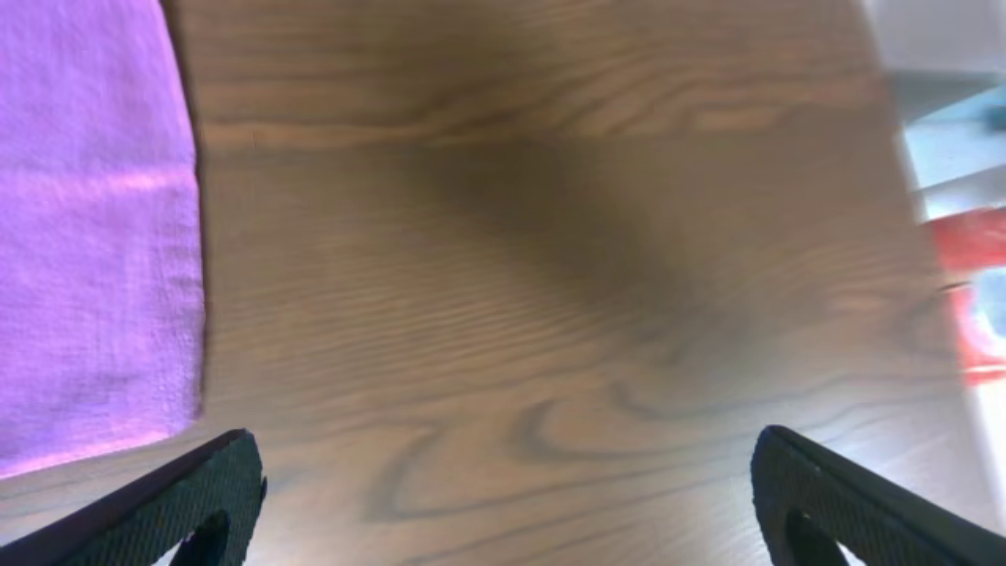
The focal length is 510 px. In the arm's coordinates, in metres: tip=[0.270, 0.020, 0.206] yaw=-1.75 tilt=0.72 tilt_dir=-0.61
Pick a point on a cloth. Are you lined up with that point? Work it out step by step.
Cloth: pixel (99, 194)
Where the gripper would land if it went straight down: (367, 415)
Error right in the picture ≈ -0.144 m
Error up in the picture ≈ 0.112 m
Picture right, in the arm's axes = (cos(yaw), sin(yaw)) = (cos(-1.75), sin(-1.75)) = (-0.178, -0.984)
Picture up, in the arm's axes = (-sin(yaw), cos(yaw)) = (0.984, -0.178)
Move = error right × picture right + error up × picture up = -0.144 × (-0.178, -0.984) + 0.112 × (0.984, -0.178) = (0.136, 0.122) m
Goal = tip + move = (0.270, 0.020) + (0.136, 0.122) = (0.406, 0.142) m
Distance to move = √(0.136² + 0.122²) = 0.183 m
Lined up (within 0.02 m)? 0.183 ≥ 0.02, so no
